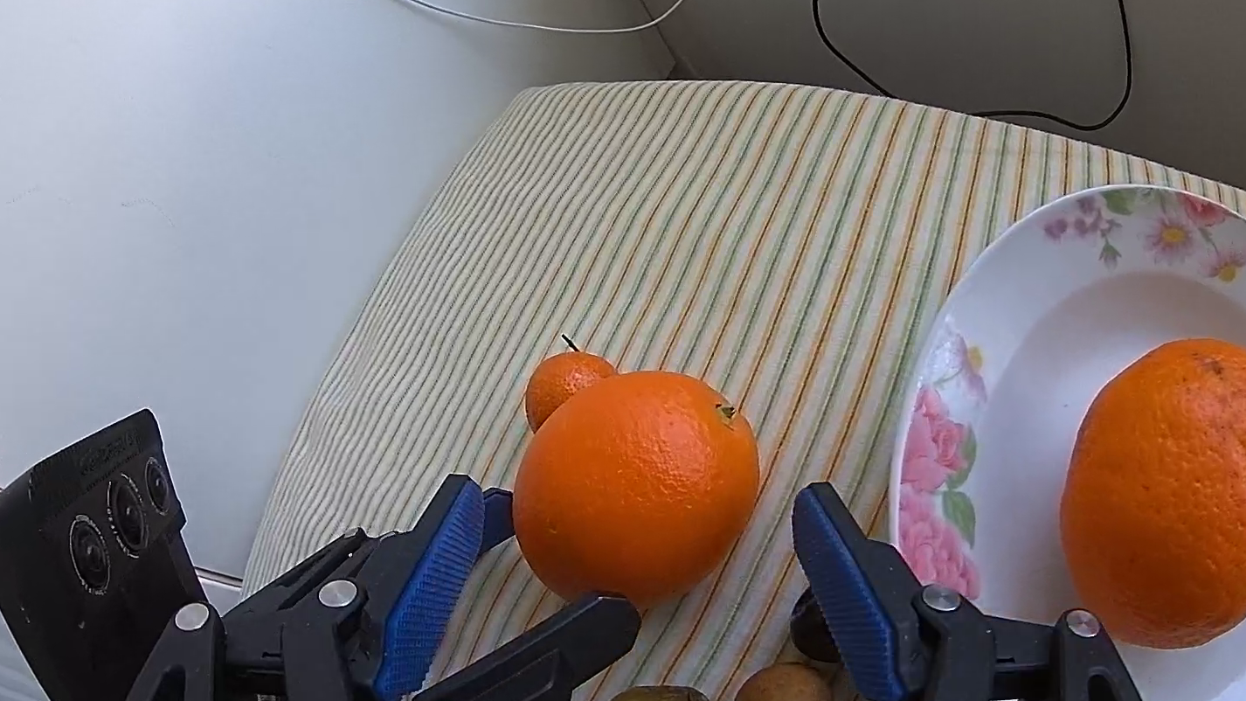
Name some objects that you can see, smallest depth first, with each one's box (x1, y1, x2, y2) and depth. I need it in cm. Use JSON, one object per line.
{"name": "black olive", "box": [790, 588, 841, 663], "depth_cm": 11.8}
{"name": "orange fruit", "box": [513, 371, 758, 607], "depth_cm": 12.2}
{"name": "orange fruit", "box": [525, 350, 616, 432], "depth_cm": 18.0}

